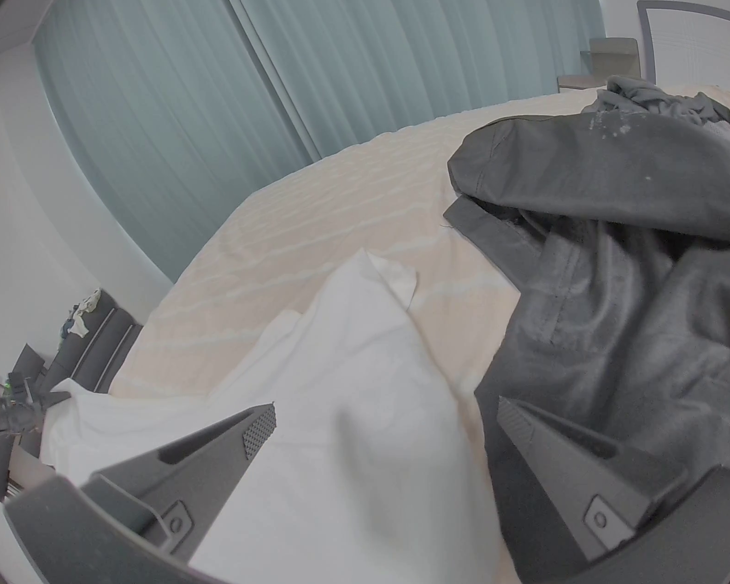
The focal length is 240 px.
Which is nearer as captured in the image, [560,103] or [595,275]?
[595,275]

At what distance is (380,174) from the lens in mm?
440

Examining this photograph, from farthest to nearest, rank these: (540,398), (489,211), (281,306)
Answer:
(281,306) > (489,211) > (540,398)

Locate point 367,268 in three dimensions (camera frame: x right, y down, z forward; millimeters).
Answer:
(2, -18, 186)

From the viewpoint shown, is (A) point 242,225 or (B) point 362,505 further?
(A) point 242,225

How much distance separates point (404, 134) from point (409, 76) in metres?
0.46

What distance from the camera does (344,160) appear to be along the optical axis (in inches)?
26.35

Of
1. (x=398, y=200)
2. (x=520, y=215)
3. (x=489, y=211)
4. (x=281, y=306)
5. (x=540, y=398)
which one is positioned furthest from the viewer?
(x=398, y=200)

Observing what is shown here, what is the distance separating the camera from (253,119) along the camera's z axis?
3.156ft

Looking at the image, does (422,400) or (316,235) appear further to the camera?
(316,235)

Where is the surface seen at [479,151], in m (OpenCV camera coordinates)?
(0.120, -0.150, 0.214)

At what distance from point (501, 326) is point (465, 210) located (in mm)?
138

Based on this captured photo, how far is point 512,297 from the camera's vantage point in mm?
144

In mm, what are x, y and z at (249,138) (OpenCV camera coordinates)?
(-606, -782, 1030)

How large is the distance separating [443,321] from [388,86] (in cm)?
113.6

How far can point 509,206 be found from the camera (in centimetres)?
16.7

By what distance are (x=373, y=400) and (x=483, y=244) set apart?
0.15 meters

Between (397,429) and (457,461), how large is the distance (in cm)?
2.9

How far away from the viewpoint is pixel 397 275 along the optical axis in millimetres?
180

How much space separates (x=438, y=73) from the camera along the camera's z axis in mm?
772

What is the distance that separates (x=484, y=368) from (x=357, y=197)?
35.1 centimetres

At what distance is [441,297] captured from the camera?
17.2cm

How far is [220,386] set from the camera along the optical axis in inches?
7.66
